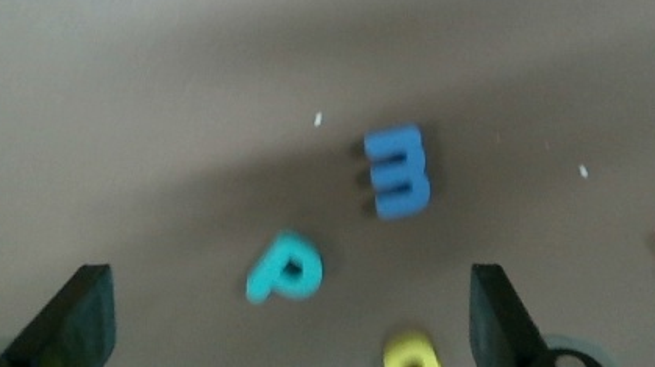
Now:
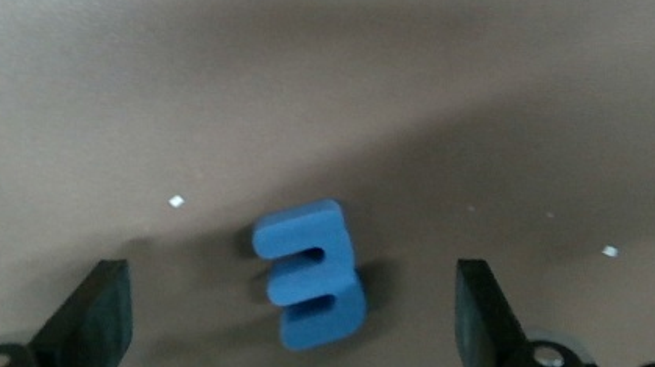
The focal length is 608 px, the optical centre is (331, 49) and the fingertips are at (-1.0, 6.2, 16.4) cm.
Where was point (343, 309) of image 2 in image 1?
[416, 194]
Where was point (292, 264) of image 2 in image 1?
[385, 164]
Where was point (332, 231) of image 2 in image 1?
[412, 144]
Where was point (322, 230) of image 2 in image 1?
[406, 143]
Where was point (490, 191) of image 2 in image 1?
[510, 126]
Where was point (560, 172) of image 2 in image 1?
[555, 118]
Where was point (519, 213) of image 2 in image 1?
[528, 142]
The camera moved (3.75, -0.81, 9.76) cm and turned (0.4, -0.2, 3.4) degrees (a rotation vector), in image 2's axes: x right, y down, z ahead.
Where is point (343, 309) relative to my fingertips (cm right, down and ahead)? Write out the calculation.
Same point in image 1: (416, 194)
Lens distortion: small
With the camera's turn undone = (416, 194) rotated by (-0.4, 0.2, -3.4) degrees = (427, 193)
Disparity in y = 193 − 309 = -116 px
Pixels from centre = 193 − 49 = 144 px
Depth = (focal length × move down − pixels from centre × move ahead) ÷ disparity = (608 × (-0.81) − 144 × 9.76) ÷ (-116) = (-492.48 − 1405.44) ÷ (-116) = -1897.92 ÷ (-116) = 16.4 cm
Right of the camera = (x − centre x) × depth ÷ focal length = (343 − 331) × 16.4 ÷ 608 = 0.3 cm
Down from the camera = (y − centre y) × depth ÷ focal length = (309 − 49) × 16.4 ÷ 608 = 7.0 cm
From the fingertips = (right, down, depth) − fingertips = (0.3, 7.0, 16.4) − (-1.0, 6.2, 16.4) = (1.3, 0.8, 0.0) cm
Between the fingers? yes
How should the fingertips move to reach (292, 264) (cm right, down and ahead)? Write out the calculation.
Same point in image 1: (385, 164)
Lens distortion: small
With the camera's turn undone = (385, 164) rotated by (-0.4, 0.2, -3.4) degrees = (394, 165)
Disparity in x = 394 − 292 = 102 px
Pixels from centre = 394 − 331 = 63 px
Depth = (focal length × move right − pixels from centre × move ahead) ÷ disparity = (608 × 3.75 − 63 × 9.76) ÷ 102 = (2280 − 614.88) ÷ 102 = 1665.12 ÷ 102 = 16.3 cm
Right of the camera = (x − centre x) × depth ÷ focal length = (292 − 331) × 16.3 ÷ 608 = -1.0 cm
Down from the camera = (y − centre y) × depth ÷ focal length = (264 − 49) × 16.3 ÷ 608 = 5.8 cm
From the fingertips = (right, down, depth) − fingertips = (-1.0, 5.8, 16.3) − (-1.0, 6.2, 16.4) = (0.0, -0.4, -0.1) cm
Between the fingers? yes
